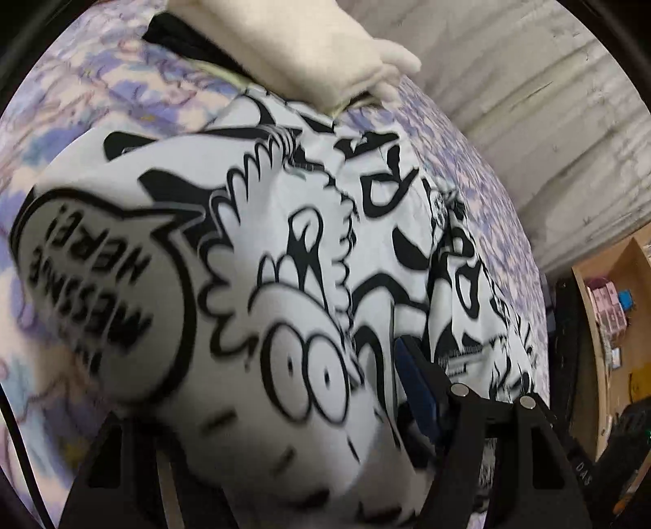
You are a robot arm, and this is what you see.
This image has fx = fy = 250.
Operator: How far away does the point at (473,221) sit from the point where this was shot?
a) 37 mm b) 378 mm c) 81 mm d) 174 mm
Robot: b
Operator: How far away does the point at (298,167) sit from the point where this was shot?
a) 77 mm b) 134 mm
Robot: b
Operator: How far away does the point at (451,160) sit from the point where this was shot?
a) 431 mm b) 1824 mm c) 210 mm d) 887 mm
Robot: a
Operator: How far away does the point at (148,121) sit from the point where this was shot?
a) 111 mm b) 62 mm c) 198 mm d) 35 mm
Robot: a
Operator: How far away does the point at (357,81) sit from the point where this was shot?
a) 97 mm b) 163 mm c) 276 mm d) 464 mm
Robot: b
